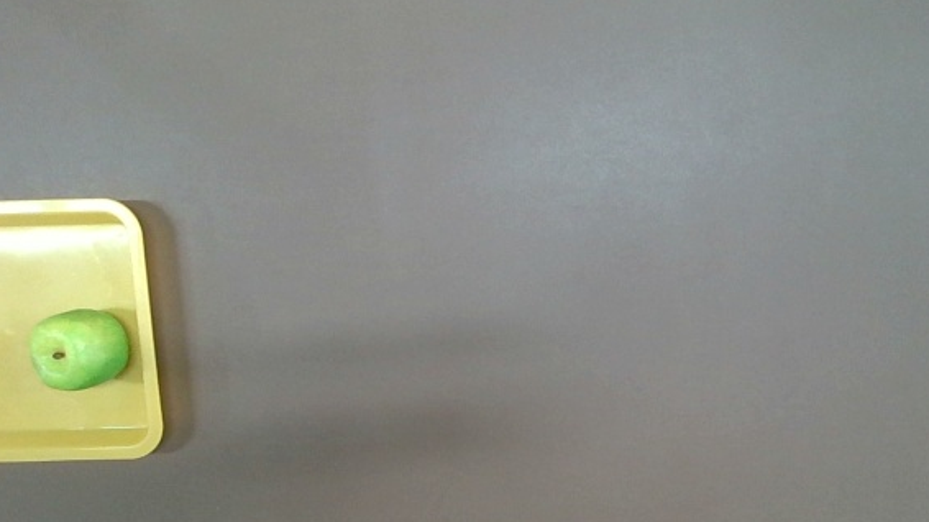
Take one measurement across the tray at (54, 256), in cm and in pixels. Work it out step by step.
Actual size ≈ 26.6 cm
Edges: (66, 201), (71, 459)
Size in pixels = √((71 − 66)² + (459 − 201)²) = 258 px
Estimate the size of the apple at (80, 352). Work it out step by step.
Actual size ≈ 7.6 cm
Edges: (70, 310), (89, 387)
Size in pixels = √((89 − 70)² + (387 − 310)²) = 79 px
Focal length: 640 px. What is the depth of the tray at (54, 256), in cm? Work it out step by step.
Distance = focal length × actual size / size in pixels = 640 × 26.6 / 258 = 66.0 cm
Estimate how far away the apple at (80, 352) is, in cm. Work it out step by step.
Distance = focal length × actual size / size in pixels = 640 × 7.6 / 79 = 61.6 cm
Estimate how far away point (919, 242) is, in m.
0.624
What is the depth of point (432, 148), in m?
0.621
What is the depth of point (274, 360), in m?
0.658
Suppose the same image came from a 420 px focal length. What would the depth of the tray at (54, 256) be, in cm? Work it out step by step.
Distance = focal length × actual size / size in pixels = 420 × 26.6 / 258 = 43.3 cm
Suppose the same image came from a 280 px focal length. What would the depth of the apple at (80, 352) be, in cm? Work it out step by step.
Distance = focal length × actual size / size in pixels = 280 × 7.6 / 79 = 26.9 cm
